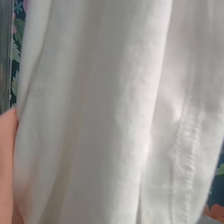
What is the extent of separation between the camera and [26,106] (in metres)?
0.144

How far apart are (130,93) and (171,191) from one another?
40 millimetres

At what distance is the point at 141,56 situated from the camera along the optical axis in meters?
0.081

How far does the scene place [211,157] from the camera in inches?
3.46

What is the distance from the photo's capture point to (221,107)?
0.086m

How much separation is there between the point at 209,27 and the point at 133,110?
3.9 centimetres

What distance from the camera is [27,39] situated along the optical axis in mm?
138

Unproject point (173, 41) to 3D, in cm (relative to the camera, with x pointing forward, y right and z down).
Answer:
(8.7, 2.3, -2.5)

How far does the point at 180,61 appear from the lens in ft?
0.286

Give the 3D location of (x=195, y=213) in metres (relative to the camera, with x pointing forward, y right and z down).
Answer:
(0.089, 0.033, 0.039)

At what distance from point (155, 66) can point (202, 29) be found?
2.1cm

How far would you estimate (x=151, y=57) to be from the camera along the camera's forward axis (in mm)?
82

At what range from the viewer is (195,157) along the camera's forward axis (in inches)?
3.44

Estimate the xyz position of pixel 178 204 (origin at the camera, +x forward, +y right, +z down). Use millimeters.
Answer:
(88, 26, 35)

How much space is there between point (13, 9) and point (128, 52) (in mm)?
561

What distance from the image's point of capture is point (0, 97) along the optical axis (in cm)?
59.2
